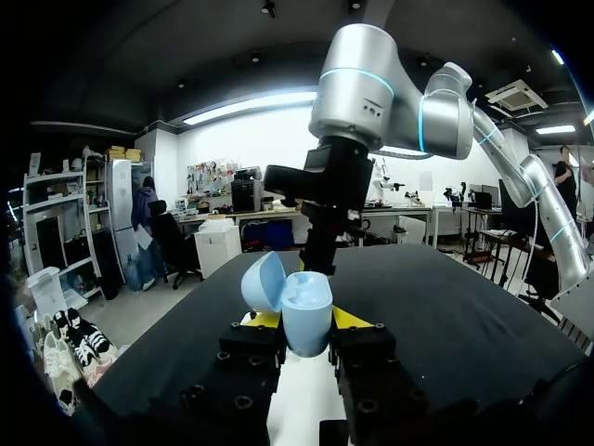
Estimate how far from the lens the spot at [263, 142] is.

around 2.93 m

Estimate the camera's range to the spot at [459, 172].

around 2.65 m

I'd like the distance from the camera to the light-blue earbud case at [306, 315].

around 0.09 m

